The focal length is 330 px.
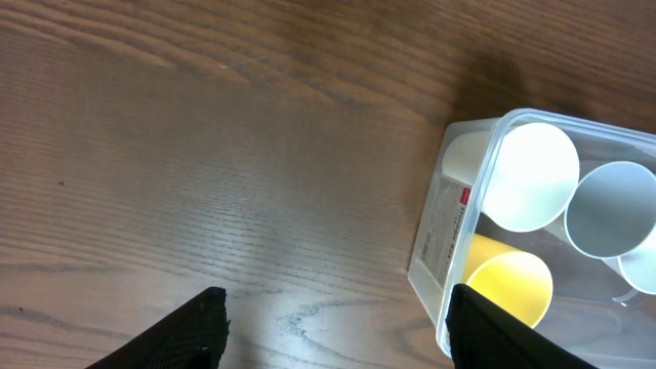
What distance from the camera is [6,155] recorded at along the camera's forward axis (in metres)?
0.26

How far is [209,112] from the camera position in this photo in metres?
0.28

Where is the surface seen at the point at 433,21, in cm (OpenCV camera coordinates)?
(8.9, -14.2, 28.6)

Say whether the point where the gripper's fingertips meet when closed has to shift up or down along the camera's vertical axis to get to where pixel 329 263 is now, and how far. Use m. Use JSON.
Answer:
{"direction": "down", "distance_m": 0.042}

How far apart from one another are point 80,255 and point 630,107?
53.8 centimetres

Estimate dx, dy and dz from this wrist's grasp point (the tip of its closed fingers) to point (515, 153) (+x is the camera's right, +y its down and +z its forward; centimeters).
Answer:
(13.0, -5.6, 13.6)

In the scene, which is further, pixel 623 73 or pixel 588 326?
pixel 588 326

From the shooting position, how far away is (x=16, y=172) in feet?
0.88

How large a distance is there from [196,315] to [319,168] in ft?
0.75

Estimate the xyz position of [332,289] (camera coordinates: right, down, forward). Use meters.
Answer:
(0.002, 0.102, 0.327)

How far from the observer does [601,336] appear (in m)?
0.39

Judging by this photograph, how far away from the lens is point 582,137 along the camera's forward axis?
24.5cm

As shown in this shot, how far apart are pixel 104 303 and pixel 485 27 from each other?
16.69 inches

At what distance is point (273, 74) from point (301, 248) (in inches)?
6.22

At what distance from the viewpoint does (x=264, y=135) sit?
288mm

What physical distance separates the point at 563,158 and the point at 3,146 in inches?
16.72

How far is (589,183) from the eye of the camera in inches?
10.02

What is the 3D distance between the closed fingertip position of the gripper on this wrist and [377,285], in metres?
0.25

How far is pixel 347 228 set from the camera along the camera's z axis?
316 mm

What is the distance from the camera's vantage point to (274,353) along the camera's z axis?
0.33m

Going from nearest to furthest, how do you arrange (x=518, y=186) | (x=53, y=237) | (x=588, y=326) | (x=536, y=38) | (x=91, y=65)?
(x=518, y=186), (x=91, y=65), (x=53, y=237), (x=536, y=38), (x=588, y=326)

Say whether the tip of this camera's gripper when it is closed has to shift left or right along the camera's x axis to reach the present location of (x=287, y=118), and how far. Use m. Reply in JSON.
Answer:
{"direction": "left", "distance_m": 0.036}

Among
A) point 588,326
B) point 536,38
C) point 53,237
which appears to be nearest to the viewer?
point 53,237

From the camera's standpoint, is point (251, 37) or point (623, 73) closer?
point (251, 37)

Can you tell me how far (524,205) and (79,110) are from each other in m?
0.35

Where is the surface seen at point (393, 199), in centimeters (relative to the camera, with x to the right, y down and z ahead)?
(6.0, 1.3, 31.6)

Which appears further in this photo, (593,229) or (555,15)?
(555,15)
